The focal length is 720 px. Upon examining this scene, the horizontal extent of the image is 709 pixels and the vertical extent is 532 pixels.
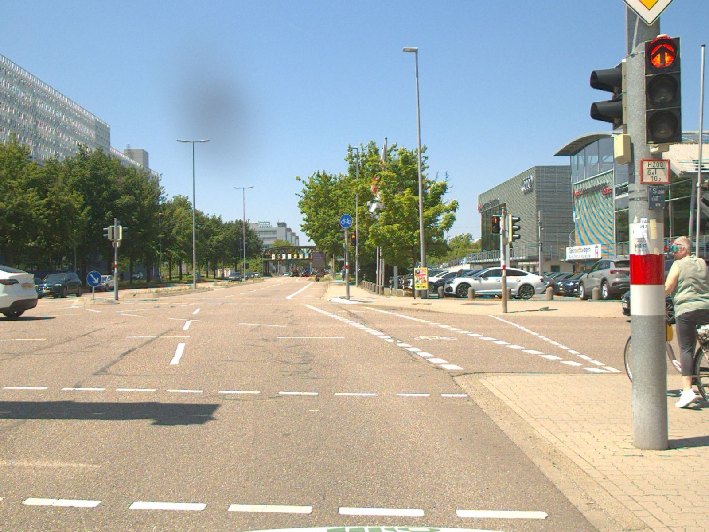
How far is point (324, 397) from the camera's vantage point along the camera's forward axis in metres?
8.16

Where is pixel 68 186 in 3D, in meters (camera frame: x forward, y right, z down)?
(75.48, -30.34, -8.06)

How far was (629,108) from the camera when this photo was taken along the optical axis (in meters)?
6.28

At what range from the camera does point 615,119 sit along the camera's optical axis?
21.2 feet

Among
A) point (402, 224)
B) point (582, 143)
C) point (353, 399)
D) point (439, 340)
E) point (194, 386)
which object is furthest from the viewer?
point (582, 143)

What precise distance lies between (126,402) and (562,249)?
72.4 metres

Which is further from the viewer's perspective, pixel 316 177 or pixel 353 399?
pixel 316 177

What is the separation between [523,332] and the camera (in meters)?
15.8

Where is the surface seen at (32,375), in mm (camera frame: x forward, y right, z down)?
(9519, -4308, 1394)

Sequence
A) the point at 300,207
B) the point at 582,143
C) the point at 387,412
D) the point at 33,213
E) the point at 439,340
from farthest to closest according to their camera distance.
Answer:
1. the point at 300,207
2. the point at 582,143
3. the point at 33,213
4. the point at 439,340
5. the point at 387,412

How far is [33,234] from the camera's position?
66.7m

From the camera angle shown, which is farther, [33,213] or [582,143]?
[582,143]

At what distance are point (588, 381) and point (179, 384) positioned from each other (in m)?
5.21

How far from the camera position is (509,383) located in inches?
359

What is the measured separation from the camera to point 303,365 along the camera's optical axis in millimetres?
10710

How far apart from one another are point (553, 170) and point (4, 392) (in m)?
72.9

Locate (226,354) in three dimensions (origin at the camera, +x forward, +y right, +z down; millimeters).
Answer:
(11995, -2144, 1409)

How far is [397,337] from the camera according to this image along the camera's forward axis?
14.7 meters

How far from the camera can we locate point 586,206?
6073 cm

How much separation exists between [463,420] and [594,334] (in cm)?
907

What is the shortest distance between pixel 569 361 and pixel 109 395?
6.90 m

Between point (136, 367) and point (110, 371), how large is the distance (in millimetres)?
441

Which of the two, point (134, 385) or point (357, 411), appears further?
point (134, 385)
